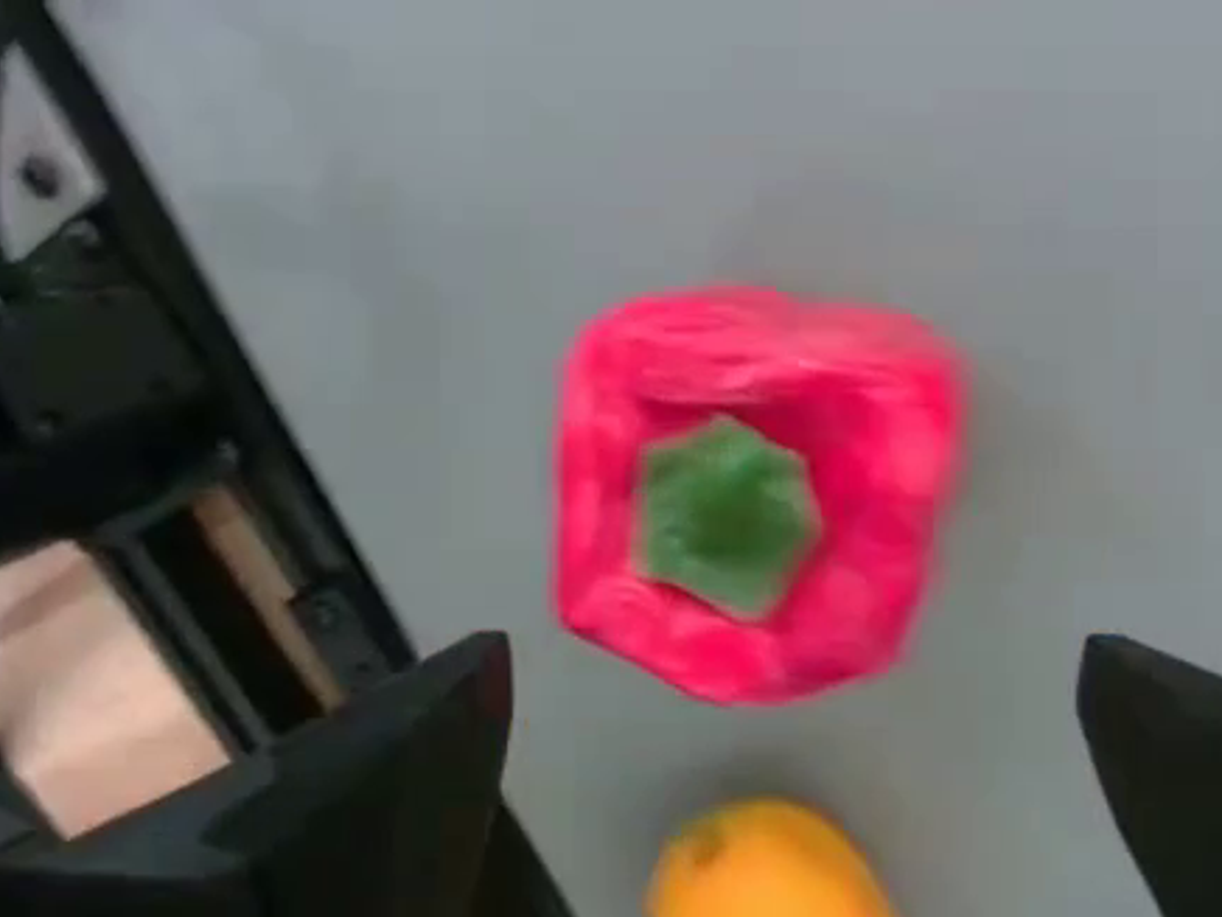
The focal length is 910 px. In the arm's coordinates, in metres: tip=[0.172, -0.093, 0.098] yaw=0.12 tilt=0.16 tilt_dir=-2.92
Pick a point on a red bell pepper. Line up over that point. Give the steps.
Red bell pepper: at (752, 492)
Going straight down, the gripper lands at: (816, 568)
Offset right in the picture ≈ -0.010 m
Offset up in the picture ≈ 0.010 m
Picture right, in the arm's axes = (cos(yaw), sin(yaw)) = (cos(0.12), sin(0.12)) = (0.993, 0.120)
Picture up, in the arm's axes = (-sin(yaw), cos(yaw)) = (-0.120, 0.993)
Move = offset right · picture right + offset up · picture up = -0.010 · (0.993, 0.120) + 0.010 · (-0.120, 0.993) = (-0.011, 0.009) m
Goal = tip + move = (0.172, -0.093) + (-0.011, 0.009) = (0.161, -0.084) m
Distance to move = √((-0.011)² + 0.009²) = 0.014 m
Lined up before the move (within 0.02 m)? 0.014 < 0.02, so yes
